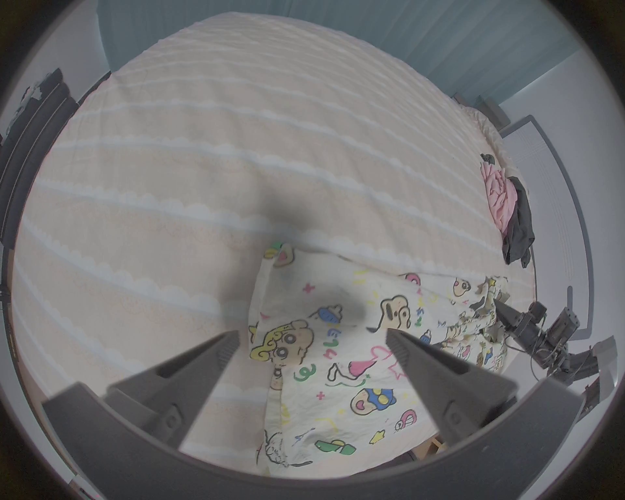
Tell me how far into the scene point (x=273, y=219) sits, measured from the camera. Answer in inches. 6.1
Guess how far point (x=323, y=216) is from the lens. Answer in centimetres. 17.2
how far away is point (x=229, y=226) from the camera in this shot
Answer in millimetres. 142
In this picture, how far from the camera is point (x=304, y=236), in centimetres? 16.2
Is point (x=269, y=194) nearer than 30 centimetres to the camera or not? Yes.
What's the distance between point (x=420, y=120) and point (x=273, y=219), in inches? 18.0
